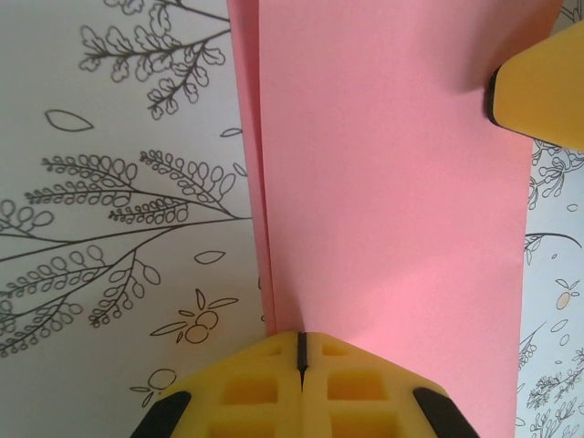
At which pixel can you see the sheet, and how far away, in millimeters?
[392,210], 98 millimeters

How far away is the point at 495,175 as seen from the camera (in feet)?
0.367

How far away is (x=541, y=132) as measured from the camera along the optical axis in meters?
0.079

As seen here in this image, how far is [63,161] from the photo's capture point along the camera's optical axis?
2.49 inches

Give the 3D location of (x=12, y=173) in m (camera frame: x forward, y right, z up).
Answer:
(0.060, -0.049, 0.008)

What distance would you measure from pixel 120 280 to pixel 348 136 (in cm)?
6.0

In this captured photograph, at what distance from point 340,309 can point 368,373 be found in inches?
1.18

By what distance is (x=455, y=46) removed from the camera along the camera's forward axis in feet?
0.306

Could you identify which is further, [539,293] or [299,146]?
[539,293]

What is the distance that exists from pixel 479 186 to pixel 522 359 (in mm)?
86

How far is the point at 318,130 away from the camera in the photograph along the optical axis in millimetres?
83

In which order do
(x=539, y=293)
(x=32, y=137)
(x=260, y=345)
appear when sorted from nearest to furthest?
(x=32, y=137), (x=260, y=345), (x=539, y=293)

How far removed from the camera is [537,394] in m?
0.160

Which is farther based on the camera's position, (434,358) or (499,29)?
(434,358)

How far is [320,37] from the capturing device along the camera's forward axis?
0.078m

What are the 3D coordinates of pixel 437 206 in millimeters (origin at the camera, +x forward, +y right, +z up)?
(105, 42, 4)

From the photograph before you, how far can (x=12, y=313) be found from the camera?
2.58 inches
